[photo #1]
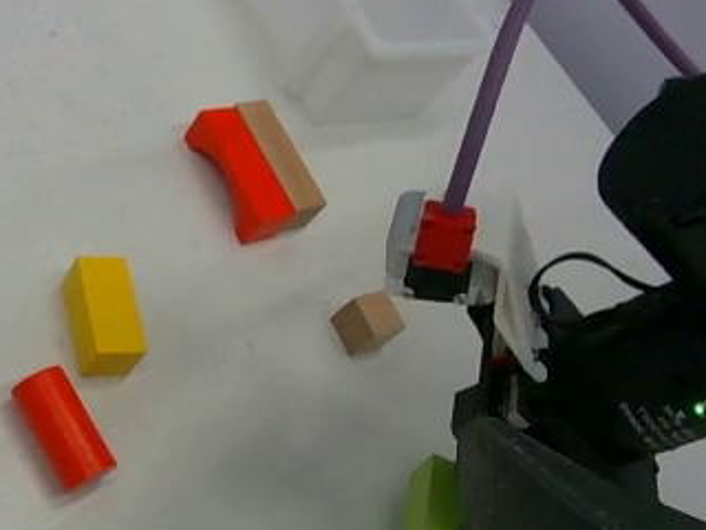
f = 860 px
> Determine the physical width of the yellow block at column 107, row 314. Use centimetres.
Approximately 3.3 centimetres
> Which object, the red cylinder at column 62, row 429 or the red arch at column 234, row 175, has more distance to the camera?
The red arch
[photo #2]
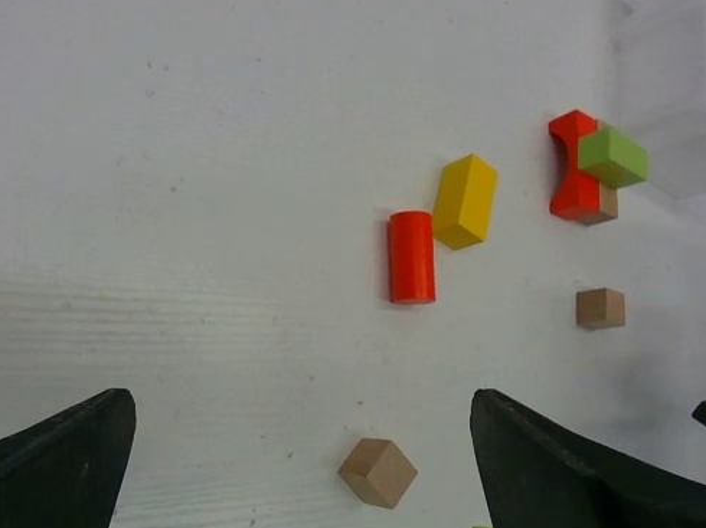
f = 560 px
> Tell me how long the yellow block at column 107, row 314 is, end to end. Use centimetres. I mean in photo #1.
Approximately 5.9 centimetres
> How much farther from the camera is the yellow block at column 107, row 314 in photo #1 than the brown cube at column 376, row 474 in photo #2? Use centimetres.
12.3 centimetres
